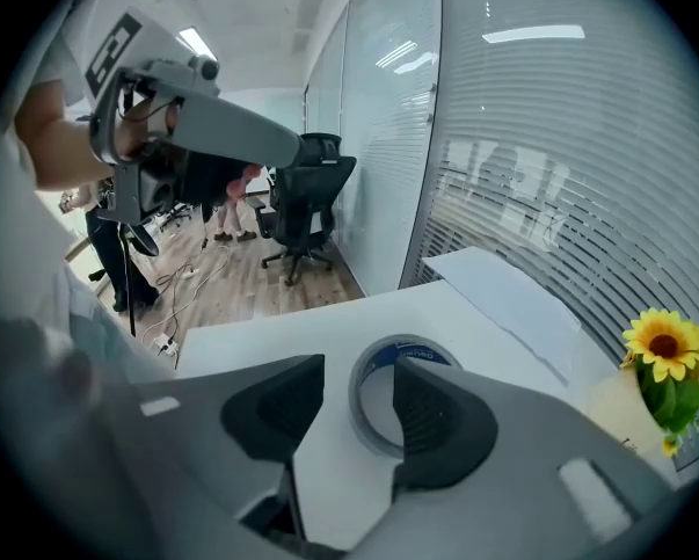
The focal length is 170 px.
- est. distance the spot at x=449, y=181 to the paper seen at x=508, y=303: 0.396 m.
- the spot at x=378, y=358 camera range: 0.138 m.
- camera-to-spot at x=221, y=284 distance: 1.356 m.
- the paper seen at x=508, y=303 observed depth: 0.219 m.
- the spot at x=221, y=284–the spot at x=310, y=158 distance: 1.277 m.
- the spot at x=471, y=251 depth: 0.345 m.
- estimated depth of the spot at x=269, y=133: 0.073 m.
